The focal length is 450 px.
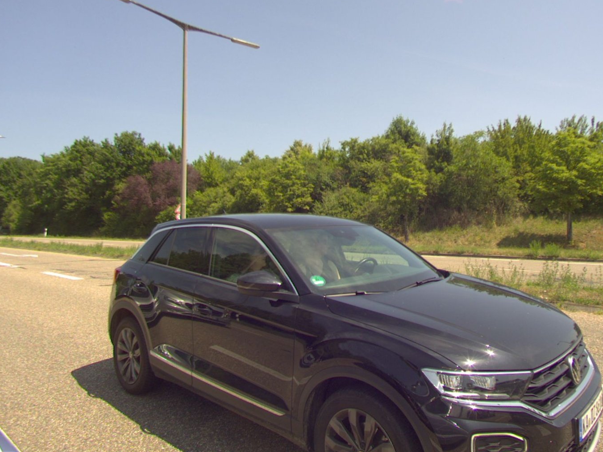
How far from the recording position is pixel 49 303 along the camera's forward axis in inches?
344

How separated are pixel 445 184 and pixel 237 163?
36746 millimetres

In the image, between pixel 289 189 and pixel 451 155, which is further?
pixel 289 189

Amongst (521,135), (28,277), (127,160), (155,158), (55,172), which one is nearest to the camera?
(28,277)

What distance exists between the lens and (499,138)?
100 ft

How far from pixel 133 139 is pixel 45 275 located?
4731 centimetres

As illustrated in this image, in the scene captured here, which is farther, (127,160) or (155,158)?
(127,160)

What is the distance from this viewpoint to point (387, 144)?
34603 mm

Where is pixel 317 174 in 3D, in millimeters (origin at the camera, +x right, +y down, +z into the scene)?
(1287, -3919, 34713)

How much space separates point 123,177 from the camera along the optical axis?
59727 millimetres

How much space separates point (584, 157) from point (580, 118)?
15.4 m

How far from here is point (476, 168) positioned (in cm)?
2755

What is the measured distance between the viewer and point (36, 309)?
26.8ft

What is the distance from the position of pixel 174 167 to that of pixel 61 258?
2950 centimetres

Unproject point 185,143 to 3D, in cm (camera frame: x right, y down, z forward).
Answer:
(-434, -303, 1720)

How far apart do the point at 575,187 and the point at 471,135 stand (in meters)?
8.00

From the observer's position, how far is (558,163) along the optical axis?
22914mm

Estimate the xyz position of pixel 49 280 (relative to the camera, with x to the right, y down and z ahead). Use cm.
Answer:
(-658, 139, 1244)

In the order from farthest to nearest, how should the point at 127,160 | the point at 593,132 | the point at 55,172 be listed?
the point at 55,172, the point at 127,160, the point at 593,132

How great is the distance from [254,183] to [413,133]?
1467 cm

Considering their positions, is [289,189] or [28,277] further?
[289,189]

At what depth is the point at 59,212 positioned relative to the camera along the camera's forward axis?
7549 centimetres

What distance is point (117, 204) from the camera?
190 feet
